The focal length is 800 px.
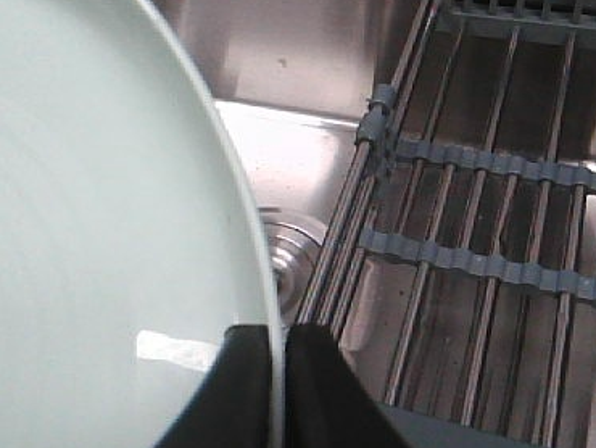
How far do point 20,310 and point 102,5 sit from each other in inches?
2.52

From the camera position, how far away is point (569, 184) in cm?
44.9

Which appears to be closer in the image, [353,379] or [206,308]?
[353,379]

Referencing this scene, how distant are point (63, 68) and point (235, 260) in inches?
2.22

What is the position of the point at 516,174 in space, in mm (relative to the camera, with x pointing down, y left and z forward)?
(-28, -126, 462)

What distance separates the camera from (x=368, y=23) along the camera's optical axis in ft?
1.83

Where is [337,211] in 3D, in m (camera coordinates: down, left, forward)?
(-0.005, -0.018, 0.370)

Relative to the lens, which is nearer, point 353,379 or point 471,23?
point 353,379

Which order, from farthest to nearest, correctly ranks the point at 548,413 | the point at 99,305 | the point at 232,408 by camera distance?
the point at 548,413 > the point at 99,305 > the point at 232,408

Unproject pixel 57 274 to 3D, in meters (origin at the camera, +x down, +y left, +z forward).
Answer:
(0.010, 0.049, 0.161)

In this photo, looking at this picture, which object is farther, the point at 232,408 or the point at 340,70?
the point at 340,70

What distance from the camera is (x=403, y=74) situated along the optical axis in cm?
43.5

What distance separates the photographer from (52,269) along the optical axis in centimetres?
16.2

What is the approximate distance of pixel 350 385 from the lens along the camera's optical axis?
97 mm

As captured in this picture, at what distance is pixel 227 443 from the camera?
0.08 meters

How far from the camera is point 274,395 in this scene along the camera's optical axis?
0.334 ft

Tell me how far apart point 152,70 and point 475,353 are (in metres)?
0.30

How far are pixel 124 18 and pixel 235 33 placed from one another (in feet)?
1.52

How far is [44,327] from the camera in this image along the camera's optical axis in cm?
16.1

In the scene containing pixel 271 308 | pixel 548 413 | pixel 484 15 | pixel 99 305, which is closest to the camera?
pixel 271 308

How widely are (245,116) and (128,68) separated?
0.49 meters

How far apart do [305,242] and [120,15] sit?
406mm

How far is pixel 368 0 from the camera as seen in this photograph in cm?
54.5
